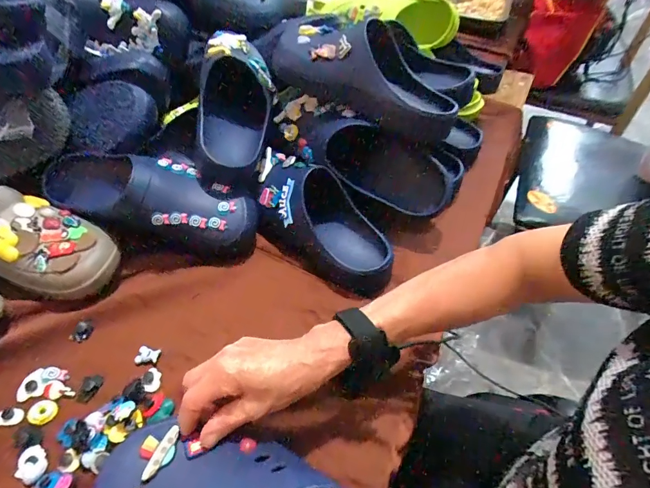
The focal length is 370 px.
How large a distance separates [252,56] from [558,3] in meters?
1.216

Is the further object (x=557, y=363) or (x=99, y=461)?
(x=557, y=363)

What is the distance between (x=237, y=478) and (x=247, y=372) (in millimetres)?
83

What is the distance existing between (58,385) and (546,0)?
1555 mm

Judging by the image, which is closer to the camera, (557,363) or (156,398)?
(156,398)

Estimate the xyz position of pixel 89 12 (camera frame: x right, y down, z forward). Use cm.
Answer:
(-38.1, -37.4, 60.4)

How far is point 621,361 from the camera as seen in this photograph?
0.259 m

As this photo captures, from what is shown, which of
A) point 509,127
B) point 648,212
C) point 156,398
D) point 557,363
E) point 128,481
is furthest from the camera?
point 557,363

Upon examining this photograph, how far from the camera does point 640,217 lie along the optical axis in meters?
0.253

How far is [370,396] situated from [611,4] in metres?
1.555

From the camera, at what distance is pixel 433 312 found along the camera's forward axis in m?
0.335

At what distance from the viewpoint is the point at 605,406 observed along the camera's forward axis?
22.5 cm

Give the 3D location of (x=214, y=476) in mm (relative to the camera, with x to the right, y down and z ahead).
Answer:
(-89, 188, 302)

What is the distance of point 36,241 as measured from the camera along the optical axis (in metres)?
0.449

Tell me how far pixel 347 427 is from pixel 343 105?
403mm

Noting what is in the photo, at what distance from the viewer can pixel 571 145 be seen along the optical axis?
1.227 m

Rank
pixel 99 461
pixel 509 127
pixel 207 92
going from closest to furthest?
pixel 99 461, pixel 207 92, pixel 509 127

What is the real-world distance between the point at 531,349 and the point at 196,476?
1.022m

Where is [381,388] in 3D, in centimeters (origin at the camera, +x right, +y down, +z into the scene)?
(6.1, 15.5, 40.1)

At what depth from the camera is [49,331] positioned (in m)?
0.441

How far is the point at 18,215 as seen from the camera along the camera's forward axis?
0.455 m

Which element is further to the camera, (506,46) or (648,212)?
(506,46)

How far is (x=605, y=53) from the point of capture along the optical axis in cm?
127.3
